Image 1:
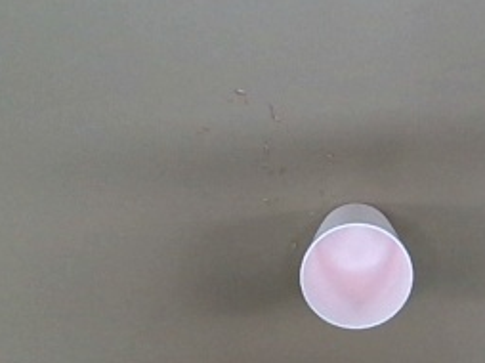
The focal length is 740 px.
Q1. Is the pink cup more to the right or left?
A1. right

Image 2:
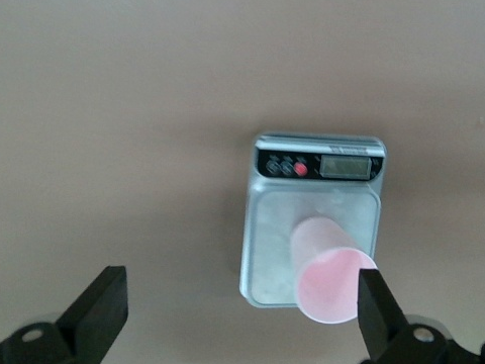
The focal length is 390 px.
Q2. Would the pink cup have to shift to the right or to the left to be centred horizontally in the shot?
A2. left

